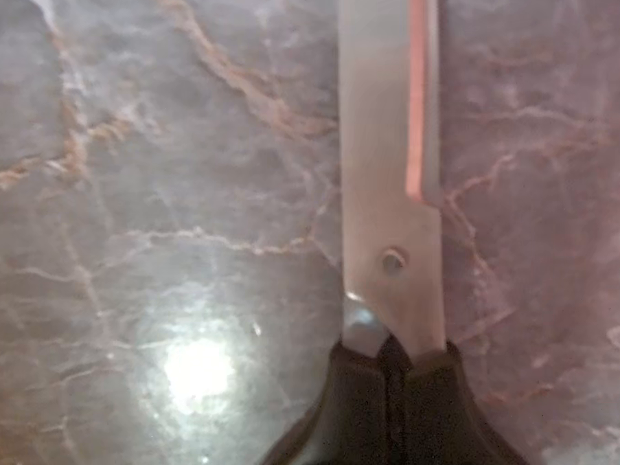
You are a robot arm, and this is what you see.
> Where along the depth axis is the spot at pixel (x=211, y=353), counting from the camera?
~9.0 cm
> Tell me how far into the scene the spot at pixel (x=248, y=364) sits, measured from the camera.
~9.0 cm
> So how far away from us is the spot at pixel (x=24, y=273) in this picture?
~8.9 cm
> Measure the straight-line distance from the spot at pixel (x=248, y=364) to the spot at pixel (x=24, y=273).
~4.0 cm
> Find the distance between the spot at pixel (x=537, y=335) and the camera.
~8.3 cm
> How far away from the viewer does the spot at pixel (x=455, y=297) sit?
~8.2 cm
